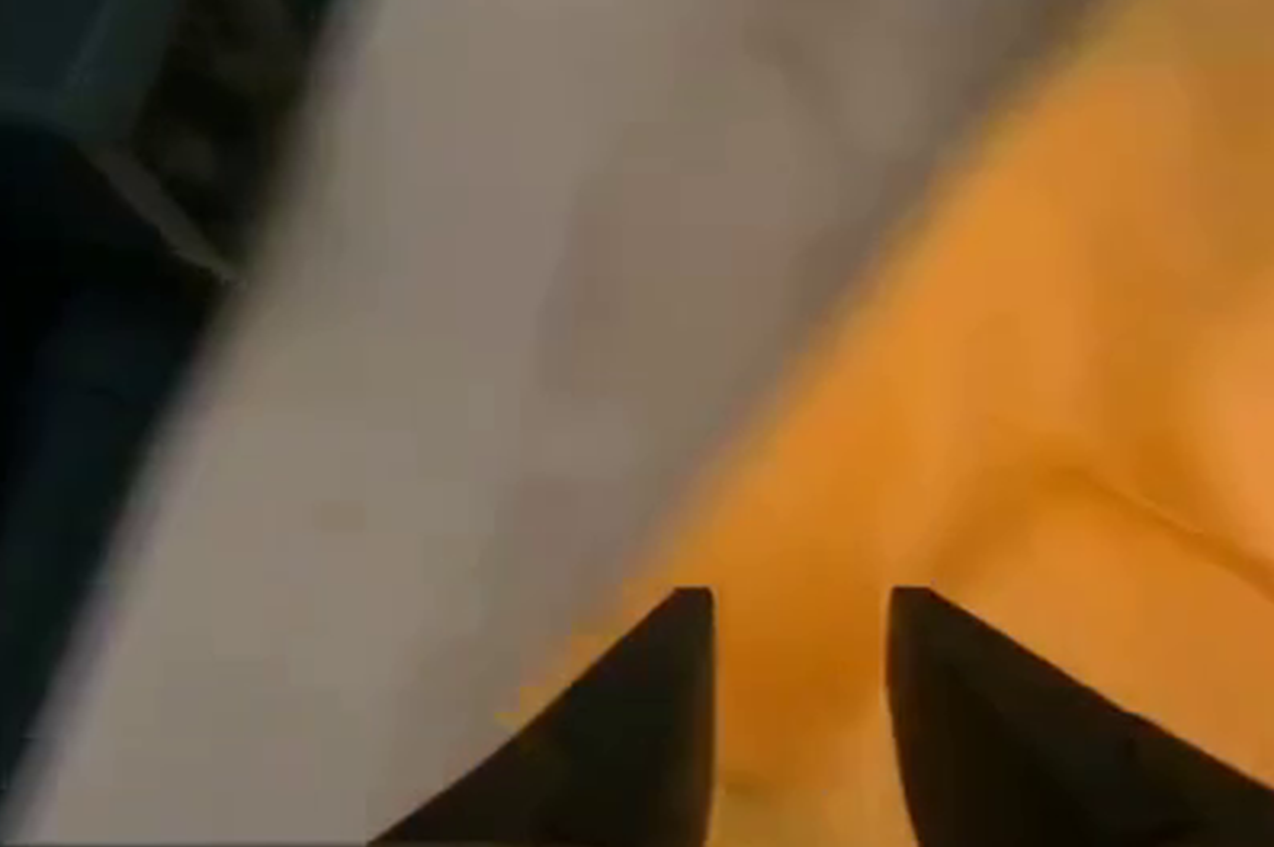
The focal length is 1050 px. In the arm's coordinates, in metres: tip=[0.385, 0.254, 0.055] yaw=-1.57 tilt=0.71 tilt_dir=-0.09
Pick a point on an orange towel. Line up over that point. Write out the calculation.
Orange towel: pixel (1272, 393)
Going straight down, the gripper lands at: (750, 696)
Offset right in the picture: about 0.096 m
Offset up in the picture: about 0.055 m
Picture right, in the arm's axes = (cos(yaw), sin(yaw)) = (cos(-1.57), sin(-1.57)) = (0.001, -1.000)
Picture up, in the arm's axes = (-sin(yaw), cos(yaw)) = (1.000, 0.001)
Move = offset right * picture right + offset up * picture up = 0.096 * (0.001, -1.000) + 0.055 * (1.000, 0.001) = (0.055, -0.096) m
New position = tip + move = (0.385, 0.254) + (0.055, -0.096) = (0.440, 0.158) m
Distance to move = sqrt(0.055^2 + (-0.096)^2) = 0.111 m
Lined up already (within 0.02 m)? 0.111 >= 0.02, so no
